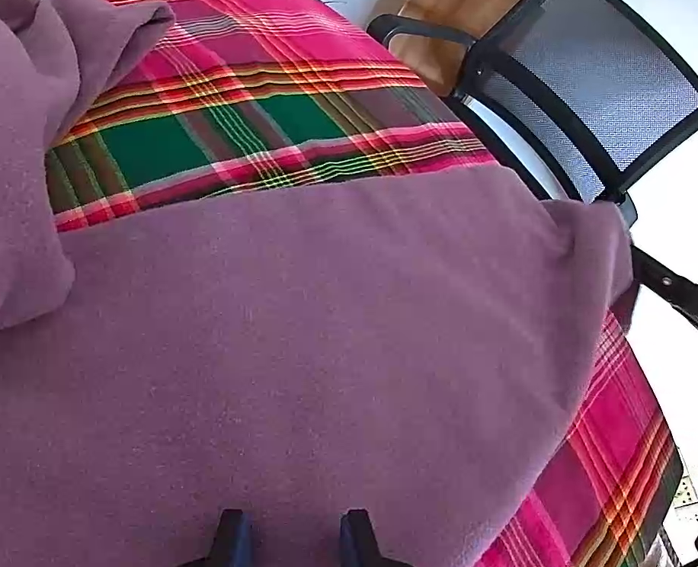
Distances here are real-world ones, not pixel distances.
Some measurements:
- point-to-point distance the point at (56,438)–the point at (228,156): 5 inches.
- viewer distance to the point at (523,349): 7 inches.
- larger camera distance the point at (88,385) or the point at (292,228): The point at (292,228).
- the point at (47,97) depth from viewpoint: 4 inches.
- distance from camera to the point at (56,438): 4 inches.
- camera depth of the point at (276,258): 6 inches.
- the point at (228,156) z distance from camera: 7 inches.
